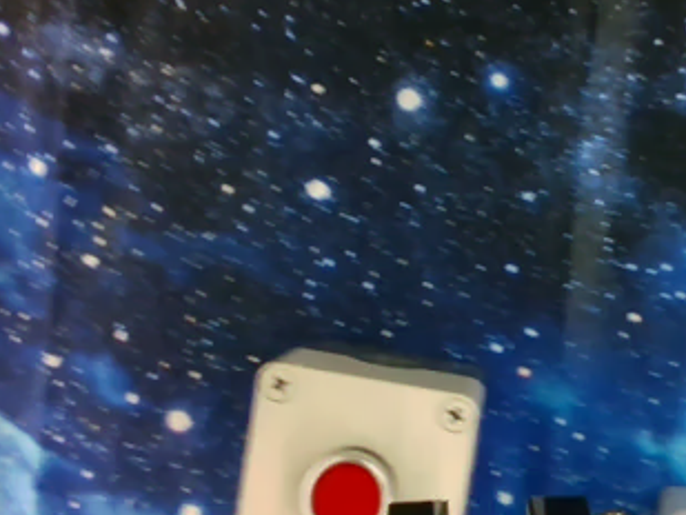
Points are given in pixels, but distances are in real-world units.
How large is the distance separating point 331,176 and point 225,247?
0.177ft

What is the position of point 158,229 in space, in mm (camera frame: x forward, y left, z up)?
(437, 76, 12)

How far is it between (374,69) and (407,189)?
51mm

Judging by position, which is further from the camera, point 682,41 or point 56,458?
point 56,458

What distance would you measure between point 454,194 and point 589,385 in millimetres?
97

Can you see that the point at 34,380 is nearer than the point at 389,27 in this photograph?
No

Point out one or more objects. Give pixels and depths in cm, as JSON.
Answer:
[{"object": "red button", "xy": [347, 496], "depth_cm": 33.0}]

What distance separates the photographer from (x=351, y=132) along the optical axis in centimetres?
42.1

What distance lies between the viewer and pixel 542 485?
410 mm

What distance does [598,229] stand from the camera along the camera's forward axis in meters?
0.403

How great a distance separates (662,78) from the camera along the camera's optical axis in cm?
39.6

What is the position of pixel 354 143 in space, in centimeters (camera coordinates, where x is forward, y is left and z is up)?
(42.1, -0.5, 4.8)

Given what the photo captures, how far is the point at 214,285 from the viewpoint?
1.423 feet

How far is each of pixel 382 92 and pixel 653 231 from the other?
12.6 cm

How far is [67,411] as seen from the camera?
0.447 meters

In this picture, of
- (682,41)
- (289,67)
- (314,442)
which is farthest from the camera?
(289,67)

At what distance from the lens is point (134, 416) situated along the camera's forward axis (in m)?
0.442

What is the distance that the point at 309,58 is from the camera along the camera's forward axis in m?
0.423
